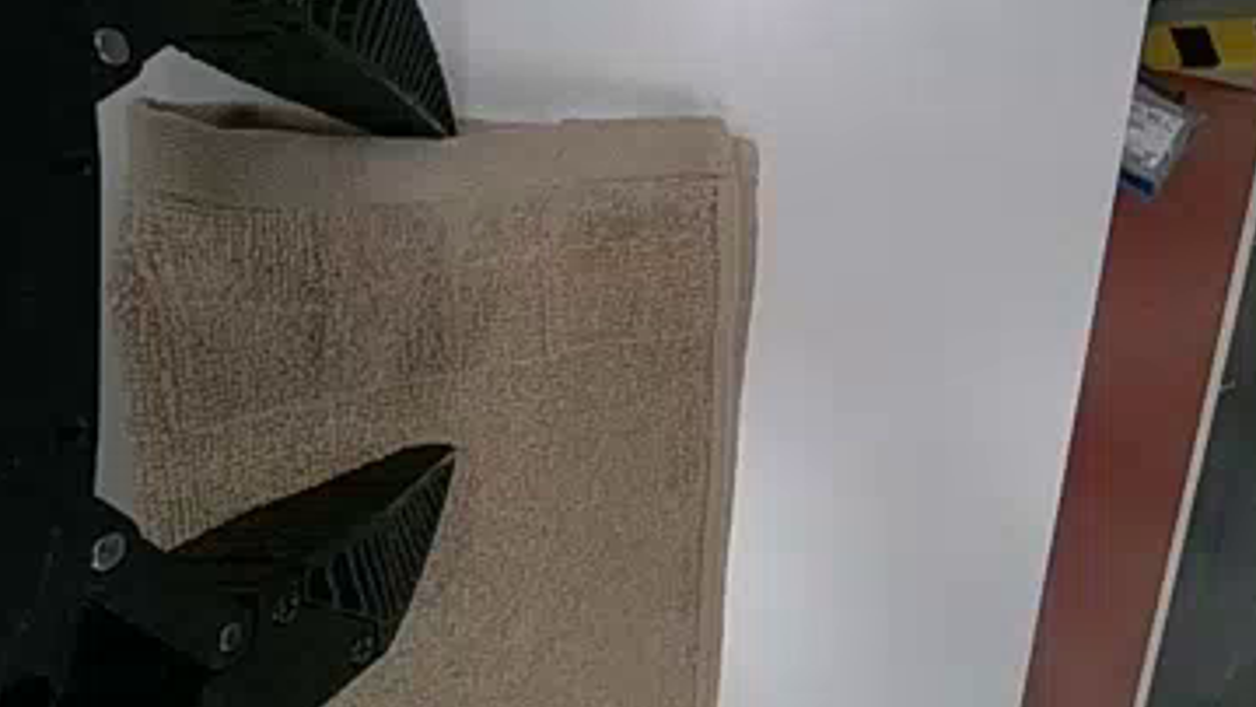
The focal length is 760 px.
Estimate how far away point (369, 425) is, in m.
0.196
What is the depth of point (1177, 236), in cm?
220.1
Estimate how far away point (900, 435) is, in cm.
32.9
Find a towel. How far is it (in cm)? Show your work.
Position in the image: (474, 292)
Edges: (127, 407), (735, 426)
Span in pixels = √((735 - 127)² + (426 - 407)²) = 608 px
Physical span ≈ 16.9 cm
Distance from the camera = focal length × physical span / span in pixels = 760 × 16.9 / 608 = 21.1 cm
